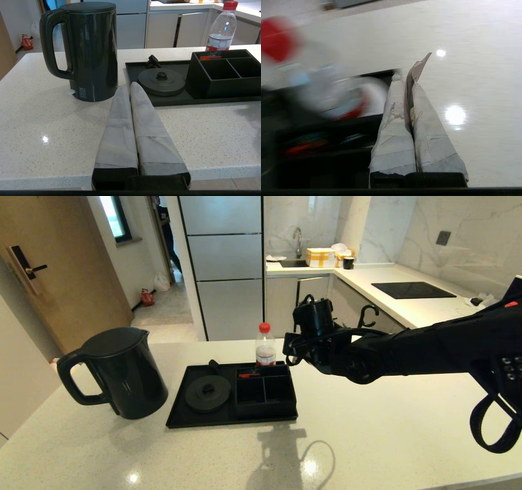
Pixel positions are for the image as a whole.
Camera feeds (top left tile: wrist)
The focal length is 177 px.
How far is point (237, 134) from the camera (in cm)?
38.0
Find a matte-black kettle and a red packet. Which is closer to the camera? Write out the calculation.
Matte-black kettle: at (90, 51), depth ≈ 40.2 cm
Red packet: at (210, 57), depth ≈ 49.7 cm
Compare the depths: 40.2 < 49.7
Closer: matte-black kettle
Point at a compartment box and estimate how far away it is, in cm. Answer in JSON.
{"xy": [229, 73], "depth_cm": 48.1}
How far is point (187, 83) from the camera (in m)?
0.54
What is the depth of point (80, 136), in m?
0.38
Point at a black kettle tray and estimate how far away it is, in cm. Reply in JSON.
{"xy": [134, 68], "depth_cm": 63.1}
